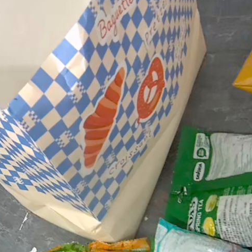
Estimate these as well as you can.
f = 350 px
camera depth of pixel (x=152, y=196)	44.2 centimeters.
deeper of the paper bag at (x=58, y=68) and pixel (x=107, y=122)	Pixel (x=107, y=122).
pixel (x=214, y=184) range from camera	40.2 centimeters.
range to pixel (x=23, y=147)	25.1 centimeters.
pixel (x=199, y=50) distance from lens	49.2 centimeters.
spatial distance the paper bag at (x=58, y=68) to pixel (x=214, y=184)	23.5 centimeters.
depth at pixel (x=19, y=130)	22.7 centimeters.
